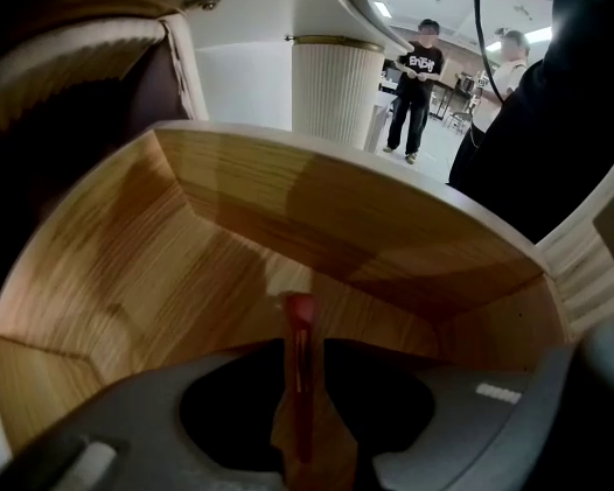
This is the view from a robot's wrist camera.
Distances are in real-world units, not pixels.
Measured point to point, the spot at column 455, row 146 and the spot at column 375, row 134 are 8.0 ft apart.
As far as I can tell, the spot at column 440, row 156 is 7.0 ft from the camera.
The camera's distance to the spot at column 455, row 144 is greater than its distance to the spot at column 357, row 130 by 6.6 ft.
In camera coordinates, the spot at column 375, row 134 has a depth of 4.9 ft.
Compared with the spot at column 435, row 176, the spot at column 455, row 146 is farther from the lens by 2.1 ft.
